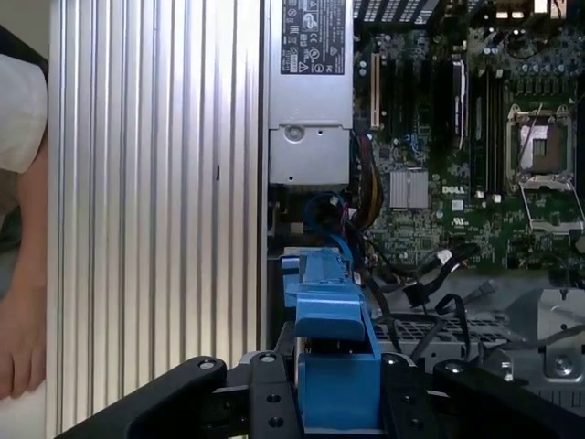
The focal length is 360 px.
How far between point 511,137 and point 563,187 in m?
0.082

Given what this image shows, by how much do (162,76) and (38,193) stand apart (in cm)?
27.4

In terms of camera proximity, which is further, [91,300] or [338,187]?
[91,300]

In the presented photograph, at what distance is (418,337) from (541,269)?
184 mm

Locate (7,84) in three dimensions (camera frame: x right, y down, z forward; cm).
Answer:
(-38.1, -18.5, 47.6)

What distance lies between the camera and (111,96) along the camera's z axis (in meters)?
0.452

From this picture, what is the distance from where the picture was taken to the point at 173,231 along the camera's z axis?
45.6 cm

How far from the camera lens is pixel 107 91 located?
45.4 centimetres

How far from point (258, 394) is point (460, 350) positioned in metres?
0.314

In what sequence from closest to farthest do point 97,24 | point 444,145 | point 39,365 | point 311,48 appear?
point 311,48, point 444,145, point 97,24, point 39,365

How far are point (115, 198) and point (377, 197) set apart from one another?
0.323 m

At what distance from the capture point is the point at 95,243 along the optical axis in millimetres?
455

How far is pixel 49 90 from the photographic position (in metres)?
0.455

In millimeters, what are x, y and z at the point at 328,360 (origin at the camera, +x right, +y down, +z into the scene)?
(10, 40, 105)

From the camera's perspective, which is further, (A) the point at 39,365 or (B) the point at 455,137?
(A) the point at 39,365

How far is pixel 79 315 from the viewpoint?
456 millimetres

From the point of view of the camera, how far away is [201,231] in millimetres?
457

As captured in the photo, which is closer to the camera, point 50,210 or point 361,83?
point 361,83

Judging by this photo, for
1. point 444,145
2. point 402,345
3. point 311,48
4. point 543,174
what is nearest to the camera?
point 311,48

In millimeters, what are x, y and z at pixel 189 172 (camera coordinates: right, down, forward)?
(-131, -65, 457)

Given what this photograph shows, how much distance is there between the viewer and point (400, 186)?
0.416 meters

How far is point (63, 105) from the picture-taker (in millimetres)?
459

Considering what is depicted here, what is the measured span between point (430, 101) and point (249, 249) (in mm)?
279
